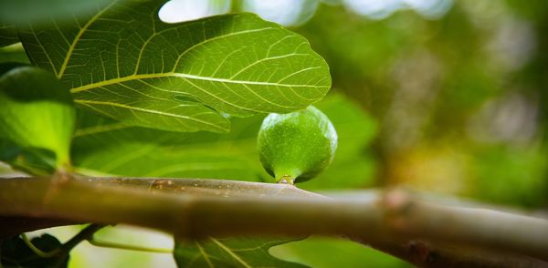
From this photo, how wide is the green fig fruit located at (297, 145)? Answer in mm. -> About 28 millimeters.
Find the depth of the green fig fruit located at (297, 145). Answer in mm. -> About 304 millimeters.
